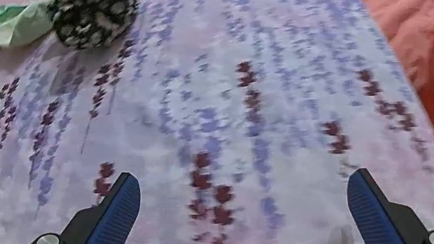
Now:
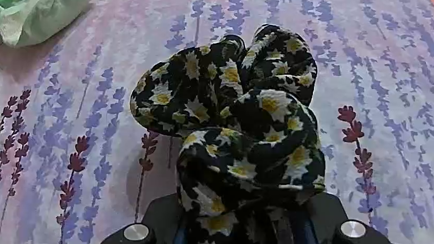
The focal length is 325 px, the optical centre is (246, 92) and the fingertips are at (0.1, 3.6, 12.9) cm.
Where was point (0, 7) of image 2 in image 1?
out of view
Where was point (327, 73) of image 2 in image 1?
[234, 41]
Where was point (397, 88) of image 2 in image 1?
[293, 46]
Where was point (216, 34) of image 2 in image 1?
[154, 24]
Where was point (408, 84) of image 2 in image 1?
[304, 42]
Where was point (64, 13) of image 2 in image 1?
[44, 20]
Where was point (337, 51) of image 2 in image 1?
[246, 24]
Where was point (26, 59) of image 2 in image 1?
[17, 58]
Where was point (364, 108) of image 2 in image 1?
[259, 62]
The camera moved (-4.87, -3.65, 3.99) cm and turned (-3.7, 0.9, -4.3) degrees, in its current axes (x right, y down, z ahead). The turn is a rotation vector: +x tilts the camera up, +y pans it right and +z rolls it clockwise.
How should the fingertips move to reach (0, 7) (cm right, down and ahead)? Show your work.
Same point in image 1: out of view, so can't triangulate
Estimated depth ≈ 19.0 cm
Right of the camera ≈ -18.9 cm
Down from the camera ≈ -6.6 cm
Offset = (right, down, depth) - fingertips = (-18.9, -6.6, 19.0) - (0.1, 3.6, 12.9) = (-19.0, -10.2, 6.1) cm
Between the fingers? no
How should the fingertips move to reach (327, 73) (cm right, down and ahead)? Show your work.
Same point in image 1: (234, 41)
Lens distortion: small
Without the rotation = (234, 41) rotated by (3.7, -0.9, 4.3) degrees = (233, 18)
Disparity in x = 233 - 327 = -94 px
Pixels from centre = 233 - 246 = -13 px
Depth = (focal length · move right - pixels from centre · move ahead) / disparity = (325 · (-4.87) - (-13) · 3.99) / (-94) = (-1582.75 - (-51.87)) / (-94) = -1530.88 / (-94) = 16.3 cm
Right of the camera = (x - centre x) · depth / focal length = (327 - 246) · 16.3 / 325 = 4.1 cm
Down from the camera = (y - centre y) · depth / focal length = (73 - 92) · 16.3 / 325 = -1.0 cm
Offset = (right, down, depth) - fingertips = (4.1, -1.0, 16.3) - (0.1, 3.6, 12.9) = (4.0, -4.6, 3.4) cm
Between the fingers? no
